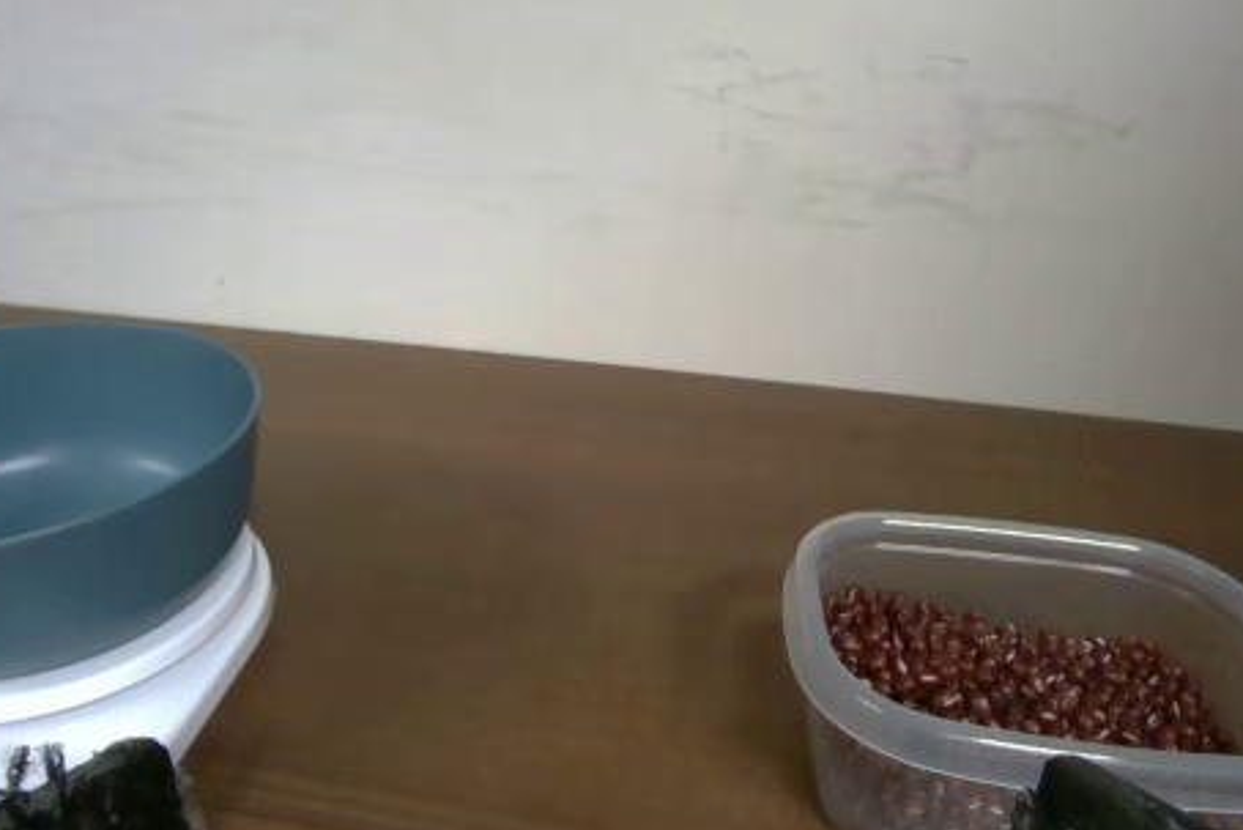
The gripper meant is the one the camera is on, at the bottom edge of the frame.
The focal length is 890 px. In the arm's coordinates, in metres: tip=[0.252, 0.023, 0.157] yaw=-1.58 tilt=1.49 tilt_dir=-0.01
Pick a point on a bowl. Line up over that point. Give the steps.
Bowl: pixel (1, 472)
Spot straight below the gripper: below the picture
Error right in the picture ≈ -0.248 m
Error up in the picture ≈ 0.250 m
Picture right, in the arm's axes = (cos(yaw), sin(yaw)) = (cos(-1.58), sin(-1.58)) = (-0.009, -1.000)
Picture up, in the arm's axes = (-sin(yaw), cos(yaw)) = (1.000, -0.009)
Move = error right · picture right + error up · picture up = -0.248 · (-0.009, -1.000) + 0.250 · (1.000, -0.009) = (0.252, 0.246) m
New position = tip + move = (0.252, 0.023) + (0.252, 0.246) = (0.504, 0.269) m
Length of the move = √(0.252² + 0.246²) = 0.352 m
Lined up already (within 0.02 m)? 0.352 ≥ 0.02, so no
